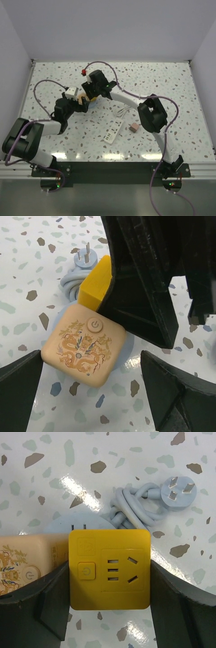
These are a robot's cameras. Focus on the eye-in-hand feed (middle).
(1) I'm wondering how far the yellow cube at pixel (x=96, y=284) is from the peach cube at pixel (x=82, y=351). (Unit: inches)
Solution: Close to 2.6 in.
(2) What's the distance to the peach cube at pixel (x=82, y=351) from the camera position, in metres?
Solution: The peach cube at pixel (x=82, y=351) sits about 0.137 m away.
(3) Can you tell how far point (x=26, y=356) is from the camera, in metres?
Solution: 0.122 m from the camera.
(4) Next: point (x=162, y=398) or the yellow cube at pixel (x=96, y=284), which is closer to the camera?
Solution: Pretty sure it's point (x=162, y=398).
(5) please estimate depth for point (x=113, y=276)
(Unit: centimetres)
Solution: Maybe 10.3 cm.
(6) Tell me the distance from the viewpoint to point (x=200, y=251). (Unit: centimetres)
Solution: Close to 8.2 cm.
